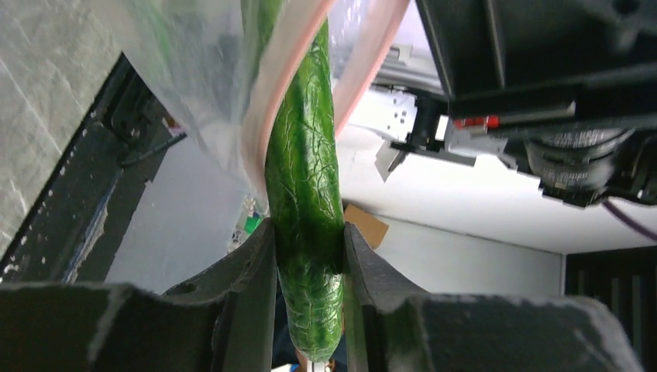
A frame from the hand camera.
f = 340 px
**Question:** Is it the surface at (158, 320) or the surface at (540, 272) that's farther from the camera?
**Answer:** surface at (540, 272)

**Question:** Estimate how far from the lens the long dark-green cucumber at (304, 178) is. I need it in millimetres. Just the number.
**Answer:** 121

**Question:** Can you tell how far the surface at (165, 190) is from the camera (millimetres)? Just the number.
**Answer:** 442

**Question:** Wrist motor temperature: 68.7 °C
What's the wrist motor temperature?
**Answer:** 68.7 °C

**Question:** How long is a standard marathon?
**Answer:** A standard marathon is 42.195 kilometres long.

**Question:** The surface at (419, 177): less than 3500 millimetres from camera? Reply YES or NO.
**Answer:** YES.

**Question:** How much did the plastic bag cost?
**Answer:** I can't tell its price from the photo.

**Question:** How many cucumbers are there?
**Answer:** Just one

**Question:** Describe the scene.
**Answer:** A gripper with dark fingers is at the bottom of the view, around a long green vegetable that is partly inside a clear plastic bag. Behind it are pale surfaces, a speckled grey surface on the left, and dark mechanical equipment at the upper right.

